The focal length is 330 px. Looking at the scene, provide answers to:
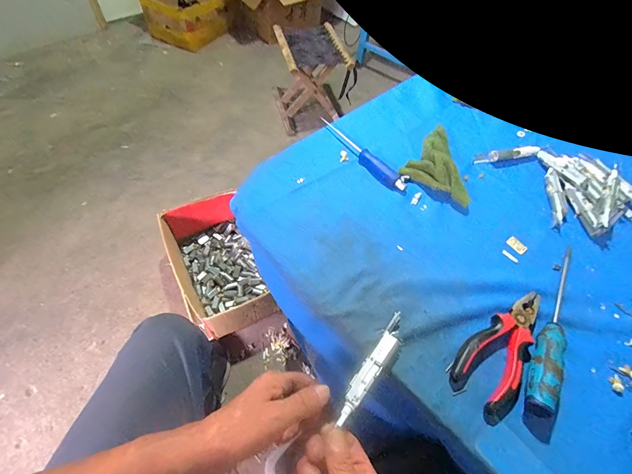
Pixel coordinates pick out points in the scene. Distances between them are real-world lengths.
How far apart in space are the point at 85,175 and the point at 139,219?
363 millimetres

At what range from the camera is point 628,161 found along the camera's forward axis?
0.595m

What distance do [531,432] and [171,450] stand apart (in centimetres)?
34.2

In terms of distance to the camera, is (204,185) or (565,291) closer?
(565,291)

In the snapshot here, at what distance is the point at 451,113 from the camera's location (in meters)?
0.615

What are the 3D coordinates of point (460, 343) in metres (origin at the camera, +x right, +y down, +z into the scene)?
(0.165, 0.121, 0.377)

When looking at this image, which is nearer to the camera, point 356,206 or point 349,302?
point 349,302

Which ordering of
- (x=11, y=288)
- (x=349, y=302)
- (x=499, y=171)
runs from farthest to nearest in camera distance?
(x=11, y=288) → (x=499, y=171) → (x=349, y=302)

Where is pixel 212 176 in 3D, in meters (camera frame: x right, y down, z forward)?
(-0.408, -0.241, 1.303)

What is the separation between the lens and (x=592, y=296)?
0.425m

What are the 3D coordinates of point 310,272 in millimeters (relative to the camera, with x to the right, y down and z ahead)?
(-7, 45, 414)

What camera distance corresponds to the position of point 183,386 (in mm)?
466

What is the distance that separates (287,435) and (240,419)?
2.77 inches

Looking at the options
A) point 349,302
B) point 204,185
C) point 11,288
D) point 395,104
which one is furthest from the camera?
point 204,185

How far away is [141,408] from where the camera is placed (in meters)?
0.440

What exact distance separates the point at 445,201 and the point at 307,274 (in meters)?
0.237

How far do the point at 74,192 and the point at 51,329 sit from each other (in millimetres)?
562

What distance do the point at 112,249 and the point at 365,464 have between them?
1.103 m

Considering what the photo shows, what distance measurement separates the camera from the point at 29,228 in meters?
1.157

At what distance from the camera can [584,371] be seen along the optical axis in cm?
37.0

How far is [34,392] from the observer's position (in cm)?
84.0

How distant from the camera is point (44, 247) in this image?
43.35 inches
